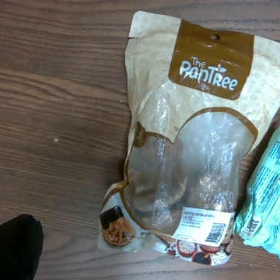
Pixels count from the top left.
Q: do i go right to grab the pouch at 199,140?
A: Yes
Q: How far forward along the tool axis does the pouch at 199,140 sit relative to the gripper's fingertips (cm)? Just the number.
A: 13.3
